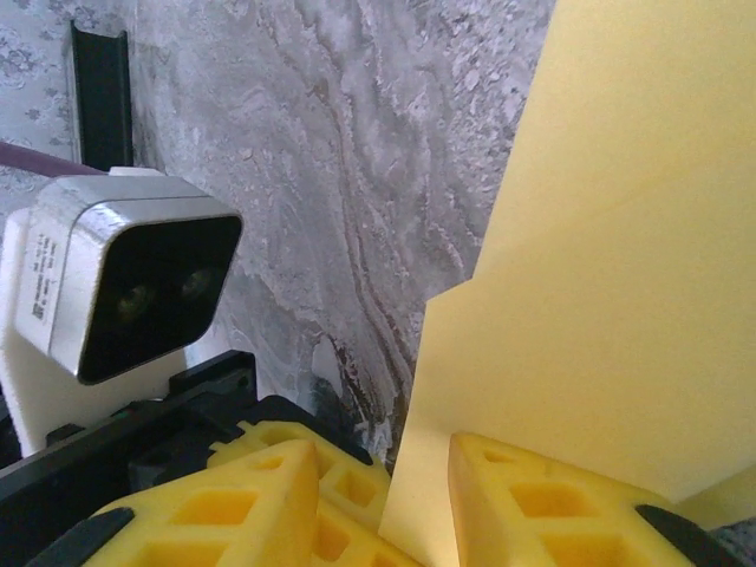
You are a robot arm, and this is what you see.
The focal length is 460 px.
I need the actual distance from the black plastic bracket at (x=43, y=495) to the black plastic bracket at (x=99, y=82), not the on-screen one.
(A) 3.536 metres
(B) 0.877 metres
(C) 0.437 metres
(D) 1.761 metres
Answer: C
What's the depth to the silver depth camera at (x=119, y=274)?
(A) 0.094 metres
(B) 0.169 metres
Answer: A
